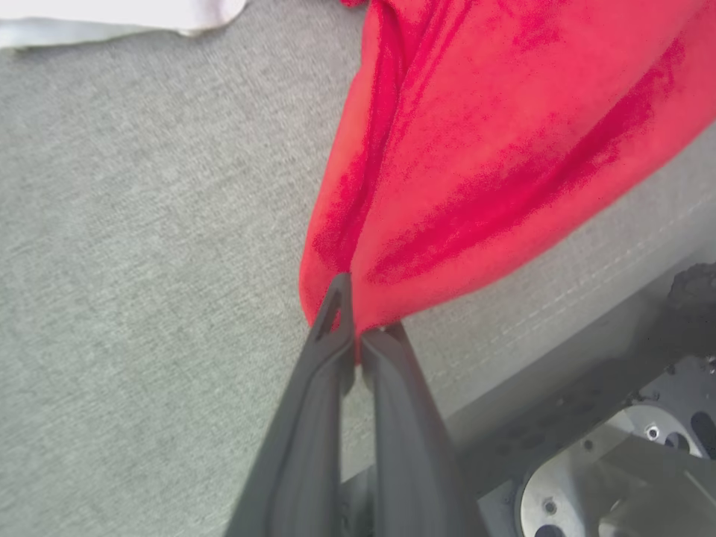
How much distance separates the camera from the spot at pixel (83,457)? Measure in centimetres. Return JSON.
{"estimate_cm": 12.6}

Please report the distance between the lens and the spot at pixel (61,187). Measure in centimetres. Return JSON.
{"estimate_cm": 13.0}

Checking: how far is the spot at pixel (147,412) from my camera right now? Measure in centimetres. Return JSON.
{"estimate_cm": 12.8}

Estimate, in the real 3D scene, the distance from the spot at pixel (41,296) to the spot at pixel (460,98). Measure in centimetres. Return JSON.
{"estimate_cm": 15.8}

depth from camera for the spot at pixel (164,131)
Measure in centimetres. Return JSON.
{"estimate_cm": 13.3}

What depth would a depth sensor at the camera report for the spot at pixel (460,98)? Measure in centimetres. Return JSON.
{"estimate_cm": 11.6}

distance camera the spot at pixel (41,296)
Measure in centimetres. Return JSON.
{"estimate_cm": 12.7}

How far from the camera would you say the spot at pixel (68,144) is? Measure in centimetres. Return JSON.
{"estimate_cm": 13.1}

